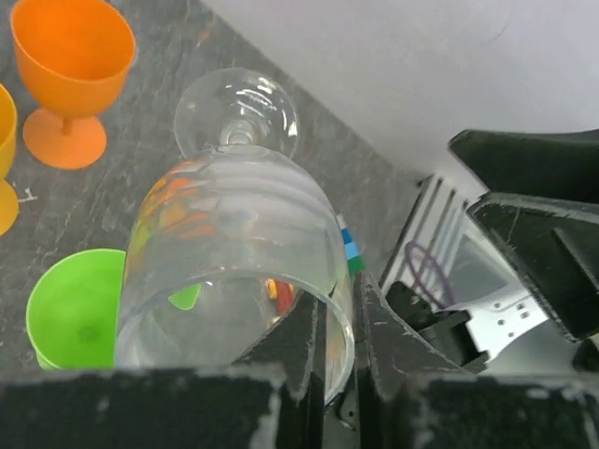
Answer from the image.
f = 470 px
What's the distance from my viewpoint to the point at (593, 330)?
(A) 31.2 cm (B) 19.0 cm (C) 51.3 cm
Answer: B
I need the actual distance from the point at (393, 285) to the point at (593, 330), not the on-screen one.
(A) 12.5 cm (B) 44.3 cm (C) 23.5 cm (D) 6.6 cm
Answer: B
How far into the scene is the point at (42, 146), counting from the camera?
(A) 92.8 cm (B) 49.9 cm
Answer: B
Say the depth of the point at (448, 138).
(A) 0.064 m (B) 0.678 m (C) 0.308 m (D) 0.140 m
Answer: B
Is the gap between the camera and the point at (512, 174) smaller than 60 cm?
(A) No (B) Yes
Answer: B
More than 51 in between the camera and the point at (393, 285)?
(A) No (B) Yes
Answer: A
